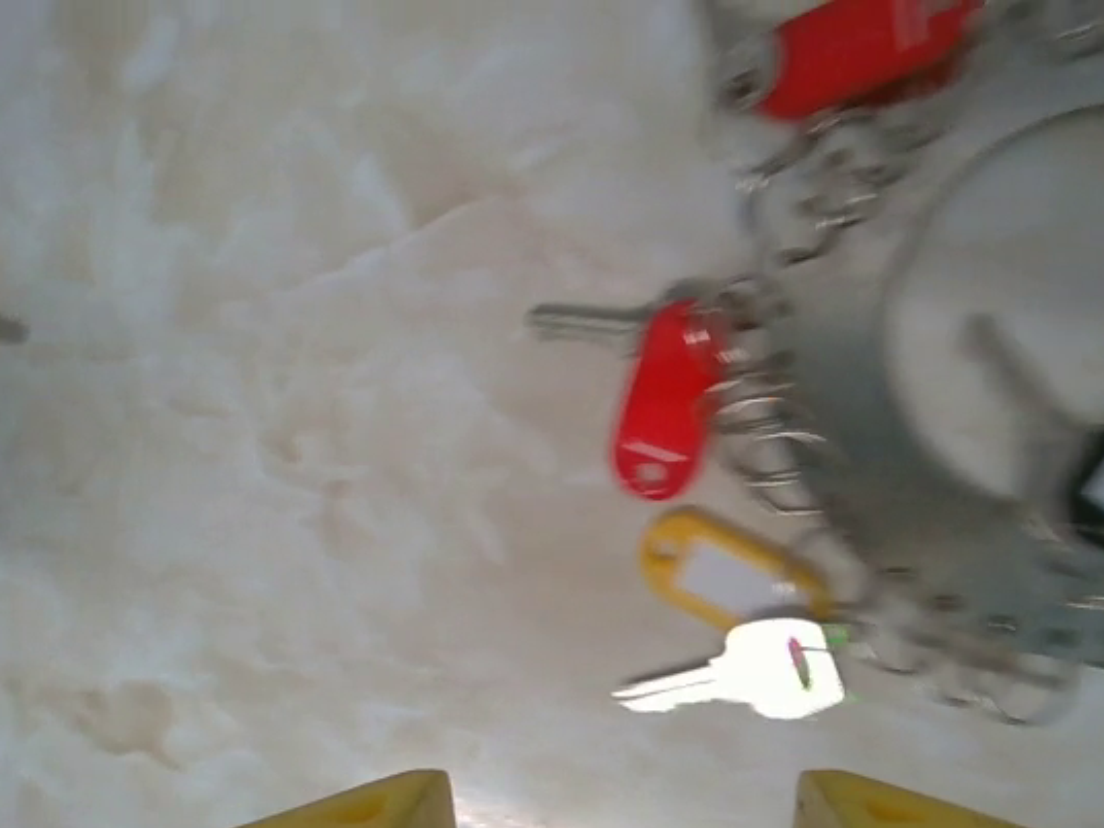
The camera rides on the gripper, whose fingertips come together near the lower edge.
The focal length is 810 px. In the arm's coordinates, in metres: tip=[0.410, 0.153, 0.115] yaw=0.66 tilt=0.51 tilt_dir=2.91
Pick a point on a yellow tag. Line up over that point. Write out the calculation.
Yellow tag: pixel (705, 565)
Where the gripper would land: (768, 627)
Offset right in the picture ≈ -0.015 m
Offset up in the picture ≈ 0.014 m
Picture right, in the arm's axes = (cos(yaw), sin(yaw)) = (cos(0.66), sin(0.66)) = (0.790, 0.613)
Picture up, in the arm's axes = (-sin(yaw), cos(yaw)) = (-0.613, 0.790)
Move = offset right × picture right + offset up × picture up = -0.015 × (0.790, 0.613) + 0.014 × (-0.613, 0.790) = (-0.020, 0.002) m
Target = tip + move = (0.410, 0.153) + (-0.020, 0.002) = (0.390, 0.155) m
Length of the move = √((-0.020)² + 0.002²) = 0.02010 m
Lined up to begin with (within 0.02 m)? 0.02010 ≥ 0.02, so no
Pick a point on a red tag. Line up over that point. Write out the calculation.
Red tag: pixel (658, 441)
Where the gripper would land: (768, 627)
Offset right in the picture ≈ -0.025 m
Offset up in the picture ≈ 0.044 m
Picture right, in the arm's axes = (cos(yaw), sin(yaw)) = (cos(0.66), sin(0.66)) = (0.790, 0.613)
Picture up, in the arm's axes = (-sin(yaw), cos(yaw)) = (-0.613, 0.790)
Move = offset right × picture right + offset up × picture up = -0.025 × (0.790, 0.613) + 0.044 × (-0.613, 0.790) = (-0.047, 0.019) m
Target = tip + move = (0.410, 0.153) + (-0.047, 0.019) = (0.363, 0.172) m
Length of the move = √((-0.047)² + 0.019²) = 0.051 m
Lined up to begin with (within 0.02 m)? 0.051 ≥ 0.02, so no
